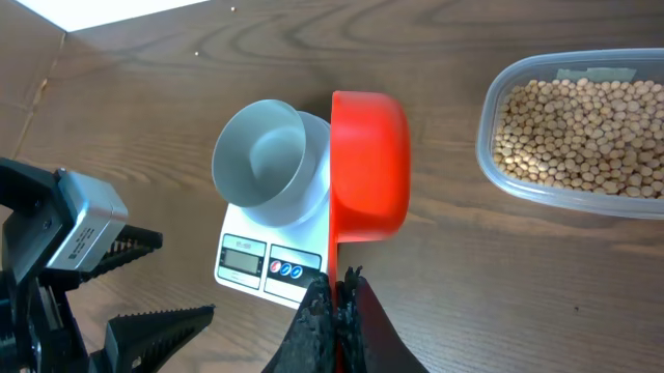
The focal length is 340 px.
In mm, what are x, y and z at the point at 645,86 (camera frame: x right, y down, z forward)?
(236, -73, 249)

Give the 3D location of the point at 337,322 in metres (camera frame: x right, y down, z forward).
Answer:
(0.002, 0.031, 0.074)

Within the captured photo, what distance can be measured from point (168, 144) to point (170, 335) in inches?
15.85

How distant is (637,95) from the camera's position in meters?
0.249

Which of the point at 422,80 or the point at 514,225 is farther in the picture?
the point at 422,80

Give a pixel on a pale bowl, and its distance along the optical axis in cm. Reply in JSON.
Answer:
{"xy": [264, 155], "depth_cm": 40.1}

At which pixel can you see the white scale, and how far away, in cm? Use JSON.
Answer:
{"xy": [254, 263], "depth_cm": 39.2}

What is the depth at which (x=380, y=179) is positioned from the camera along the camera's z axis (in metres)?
0.095

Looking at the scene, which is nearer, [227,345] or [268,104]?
[268,104]

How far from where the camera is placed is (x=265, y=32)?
0.521 meters

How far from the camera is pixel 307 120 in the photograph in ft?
1.246

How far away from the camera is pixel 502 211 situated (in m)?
0.313

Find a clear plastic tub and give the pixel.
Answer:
(486, 145)

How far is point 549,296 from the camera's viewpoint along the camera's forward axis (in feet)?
0.918

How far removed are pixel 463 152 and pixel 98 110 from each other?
0.700 meters

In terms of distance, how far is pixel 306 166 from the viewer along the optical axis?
13.28 inches

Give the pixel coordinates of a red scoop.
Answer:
[369,165]

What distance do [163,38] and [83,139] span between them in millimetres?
259

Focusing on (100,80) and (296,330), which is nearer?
(296,330)

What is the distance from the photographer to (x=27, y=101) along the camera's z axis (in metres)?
0.807

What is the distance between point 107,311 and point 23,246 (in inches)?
15.65
